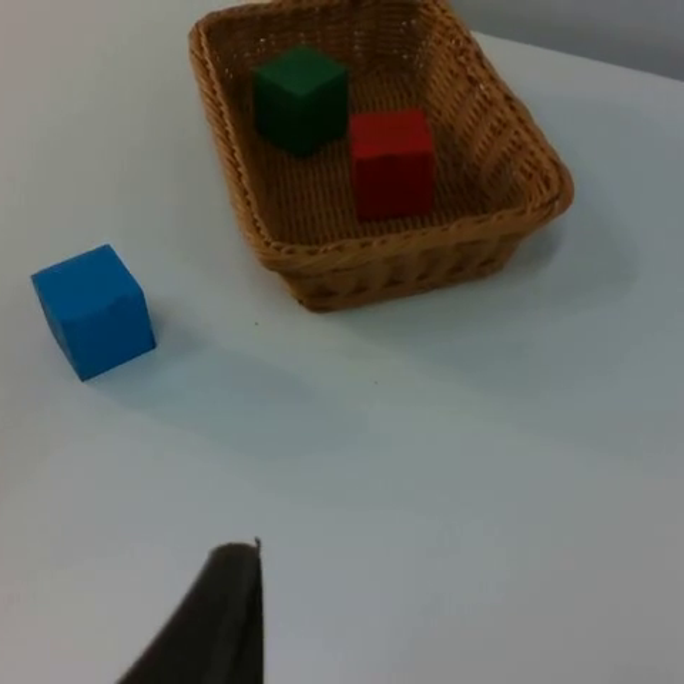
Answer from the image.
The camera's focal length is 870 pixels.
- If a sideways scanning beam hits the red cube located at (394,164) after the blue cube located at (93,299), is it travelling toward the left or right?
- right
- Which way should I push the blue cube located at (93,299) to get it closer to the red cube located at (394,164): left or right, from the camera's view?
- right
